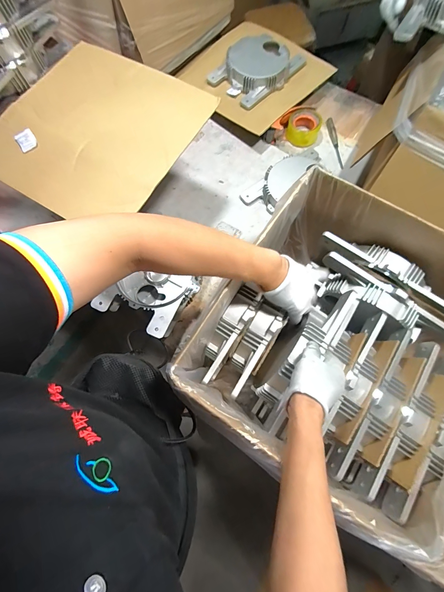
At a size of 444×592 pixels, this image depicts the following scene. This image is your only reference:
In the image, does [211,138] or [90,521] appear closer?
[90,521]

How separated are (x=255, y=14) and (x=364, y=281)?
1.503 m

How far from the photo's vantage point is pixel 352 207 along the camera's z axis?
46.3 cm

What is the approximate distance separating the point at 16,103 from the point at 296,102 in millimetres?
716

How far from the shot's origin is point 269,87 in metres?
0.795

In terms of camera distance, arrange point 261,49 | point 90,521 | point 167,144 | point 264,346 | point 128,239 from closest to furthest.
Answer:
1. point 90,521
2. point 128,239
3. point 264,346
4. point 167,144
5. point 261,49

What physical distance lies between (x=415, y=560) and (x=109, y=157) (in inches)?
29.22

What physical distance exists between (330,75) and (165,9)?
51.6 centimetres

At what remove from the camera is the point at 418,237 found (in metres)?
0.445

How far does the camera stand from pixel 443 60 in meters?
0.538

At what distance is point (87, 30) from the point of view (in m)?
0.709

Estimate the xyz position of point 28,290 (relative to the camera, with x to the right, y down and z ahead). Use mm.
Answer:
(-139, -4, 192)

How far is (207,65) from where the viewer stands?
88.6 centimetres

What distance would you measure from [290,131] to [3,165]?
73.6 cm

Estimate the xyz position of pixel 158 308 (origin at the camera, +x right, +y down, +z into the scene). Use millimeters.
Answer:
(-139, 27, 581)

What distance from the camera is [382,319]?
457mm

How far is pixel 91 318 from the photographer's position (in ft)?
3.872

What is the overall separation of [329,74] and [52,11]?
0.761 meters

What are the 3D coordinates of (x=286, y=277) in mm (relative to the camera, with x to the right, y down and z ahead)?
(96, -28, 398)

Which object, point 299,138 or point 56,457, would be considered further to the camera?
point 299,138

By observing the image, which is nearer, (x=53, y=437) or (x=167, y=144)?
(x=53, y=437)

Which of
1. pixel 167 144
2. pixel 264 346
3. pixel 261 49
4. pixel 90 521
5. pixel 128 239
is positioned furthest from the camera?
pixel 261 49

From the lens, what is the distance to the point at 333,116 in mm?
849
